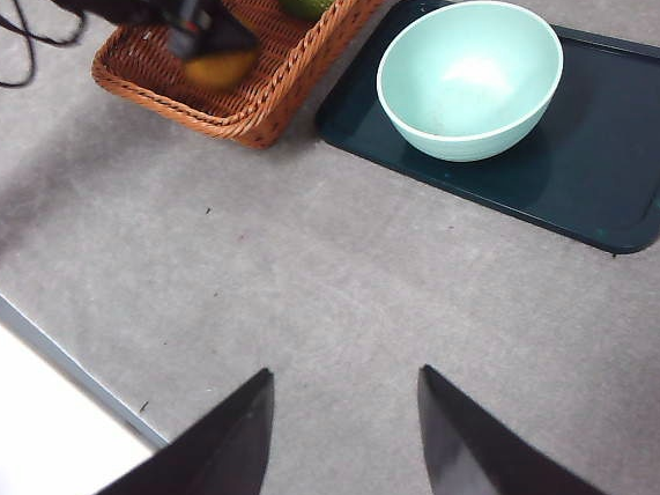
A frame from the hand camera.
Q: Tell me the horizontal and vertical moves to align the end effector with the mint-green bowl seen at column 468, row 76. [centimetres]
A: Right by 9.6 cm, up by 5.8 cm.
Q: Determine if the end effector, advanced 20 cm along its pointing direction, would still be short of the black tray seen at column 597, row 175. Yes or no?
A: Yes.
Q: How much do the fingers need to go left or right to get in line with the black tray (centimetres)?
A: Right by 17.0 cm.
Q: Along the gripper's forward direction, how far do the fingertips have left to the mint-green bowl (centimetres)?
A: Around 32.1 cm.
